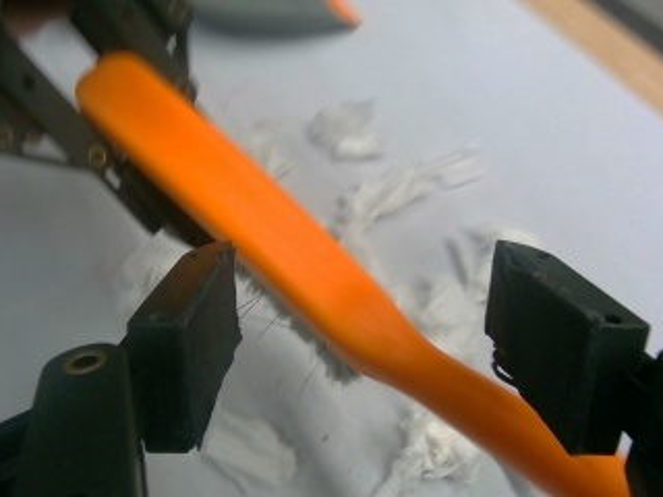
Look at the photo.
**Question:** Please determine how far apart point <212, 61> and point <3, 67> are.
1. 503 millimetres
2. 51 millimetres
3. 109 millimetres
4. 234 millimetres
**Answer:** 4. 234 millimetres

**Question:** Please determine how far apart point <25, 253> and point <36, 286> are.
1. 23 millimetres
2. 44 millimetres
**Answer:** 1. 23 millimetres

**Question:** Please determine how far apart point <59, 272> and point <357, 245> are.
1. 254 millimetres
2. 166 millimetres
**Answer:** 2. 166 millimetres

